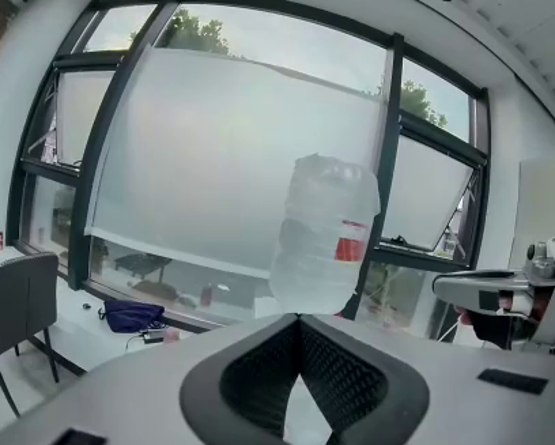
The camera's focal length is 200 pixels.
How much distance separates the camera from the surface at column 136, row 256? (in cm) Judging by eye, the surface at column 136, row 256 is 117.0 centimeters from the camera.
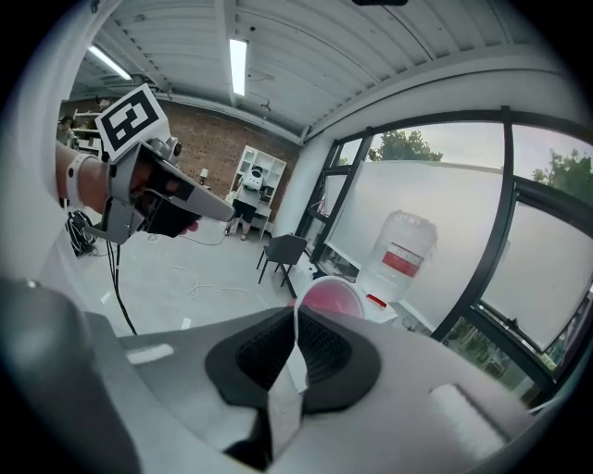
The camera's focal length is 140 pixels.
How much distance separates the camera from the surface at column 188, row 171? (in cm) Judging by eye, the surface at column 188, row 171 is 262.7 centimeters from the camera.
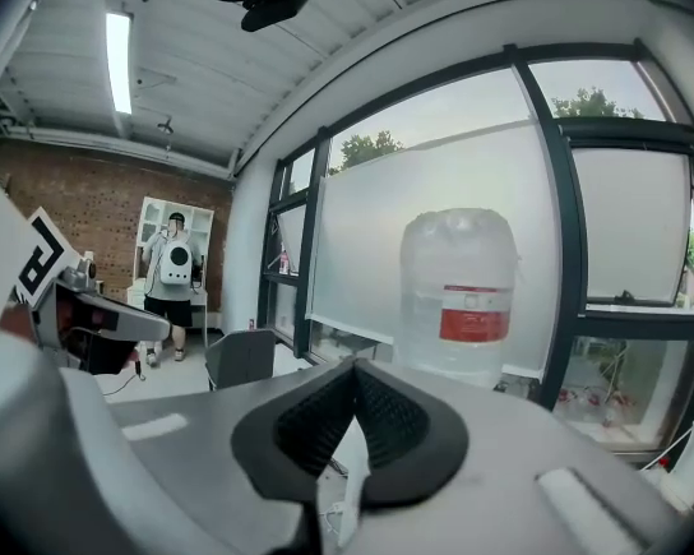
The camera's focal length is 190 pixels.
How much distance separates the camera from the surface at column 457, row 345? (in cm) Judging by eye, the surface at column 457, row 345 is 30.3 centimeters from the camera.
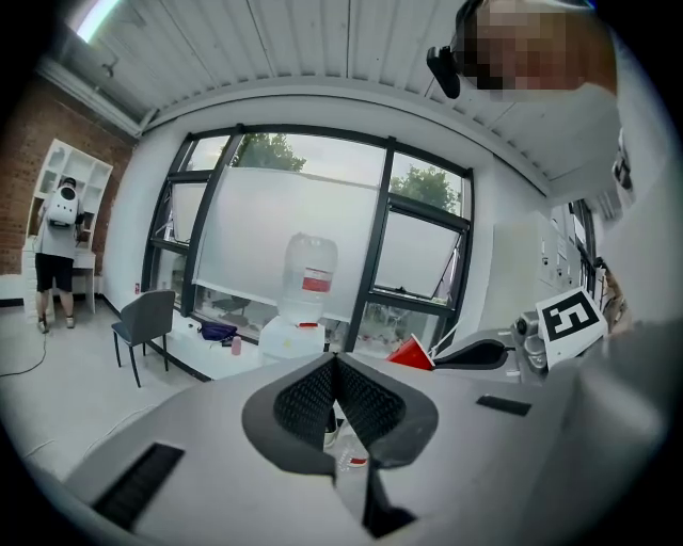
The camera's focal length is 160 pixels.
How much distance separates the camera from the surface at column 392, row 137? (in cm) Judging by eye, the surface at column 392, row 137 is 130.1 centimeters from the camera.
